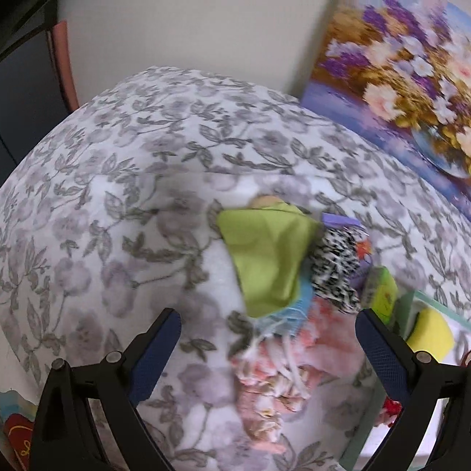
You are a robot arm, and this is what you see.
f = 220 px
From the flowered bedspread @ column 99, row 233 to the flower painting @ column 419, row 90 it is 56.3 cm.
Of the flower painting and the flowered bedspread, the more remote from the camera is the flower painting.
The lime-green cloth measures 8.1 cm across.
